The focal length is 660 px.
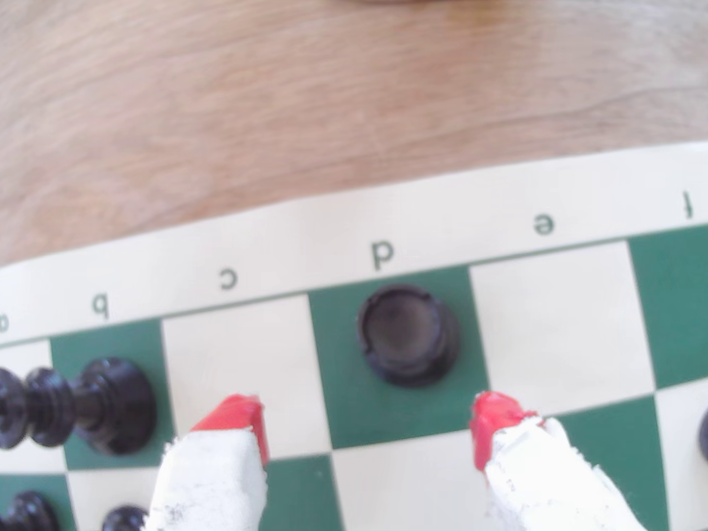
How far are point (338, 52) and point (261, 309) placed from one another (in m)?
0.070

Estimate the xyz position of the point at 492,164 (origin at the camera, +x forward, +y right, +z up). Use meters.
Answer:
(0.152, 0.033, 0.024)

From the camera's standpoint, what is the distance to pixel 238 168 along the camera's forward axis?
0.161m

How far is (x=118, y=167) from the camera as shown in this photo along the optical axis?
0.167 metres

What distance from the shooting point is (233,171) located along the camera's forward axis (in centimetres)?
16.1

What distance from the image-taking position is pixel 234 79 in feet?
0.548

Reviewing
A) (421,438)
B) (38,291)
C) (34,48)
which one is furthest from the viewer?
(34,48)

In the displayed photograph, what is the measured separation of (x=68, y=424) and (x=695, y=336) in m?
0.142

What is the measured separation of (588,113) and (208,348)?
0.110 m

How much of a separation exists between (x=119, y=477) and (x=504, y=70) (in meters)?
0.144

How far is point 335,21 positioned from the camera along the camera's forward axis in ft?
0.547

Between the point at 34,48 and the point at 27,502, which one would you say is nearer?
the point at 27,502

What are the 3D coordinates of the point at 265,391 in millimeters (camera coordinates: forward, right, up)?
(147, -21, -29)

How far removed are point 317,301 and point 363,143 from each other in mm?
40

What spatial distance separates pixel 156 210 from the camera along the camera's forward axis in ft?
0.532

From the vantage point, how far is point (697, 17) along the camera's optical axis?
15.3cm

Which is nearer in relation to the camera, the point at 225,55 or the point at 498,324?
the point at 498,324

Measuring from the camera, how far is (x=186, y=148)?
0.540 feet

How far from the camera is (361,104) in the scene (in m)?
0.160

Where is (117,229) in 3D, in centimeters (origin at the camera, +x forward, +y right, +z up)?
(16.3, -6.4, 1.0)

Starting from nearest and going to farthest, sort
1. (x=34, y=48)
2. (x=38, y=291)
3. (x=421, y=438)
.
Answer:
1. (x=421, y=438)
2. (x=38, y=291)
3. (x=34, y=48)

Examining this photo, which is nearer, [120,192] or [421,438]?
[421,438]

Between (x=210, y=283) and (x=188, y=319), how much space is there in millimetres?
11
